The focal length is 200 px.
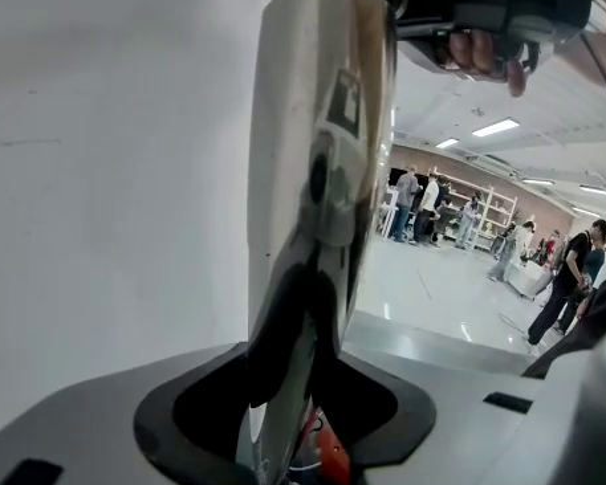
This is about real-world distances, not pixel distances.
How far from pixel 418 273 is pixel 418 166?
12.380ft

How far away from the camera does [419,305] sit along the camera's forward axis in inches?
81.45

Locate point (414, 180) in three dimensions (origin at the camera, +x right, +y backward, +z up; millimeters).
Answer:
(2285, -3793, 1243)

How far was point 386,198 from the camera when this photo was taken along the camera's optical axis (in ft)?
12.319

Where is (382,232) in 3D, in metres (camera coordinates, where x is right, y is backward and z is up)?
(1.624, -4.002, 0.201)

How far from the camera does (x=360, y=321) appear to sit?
1.386m

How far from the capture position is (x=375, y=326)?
1359mm

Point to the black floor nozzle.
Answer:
[482, 3]

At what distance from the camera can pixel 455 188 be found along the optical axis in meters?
4.758

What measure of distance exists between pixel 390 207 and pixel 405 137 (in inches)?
107.83

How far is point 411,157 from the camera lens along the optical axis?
5070 millimetres

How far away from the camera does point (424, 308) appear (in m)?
2.028

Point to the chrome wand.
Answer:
(322, 168)

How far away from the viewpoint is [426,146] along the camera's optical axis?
4.775 meters
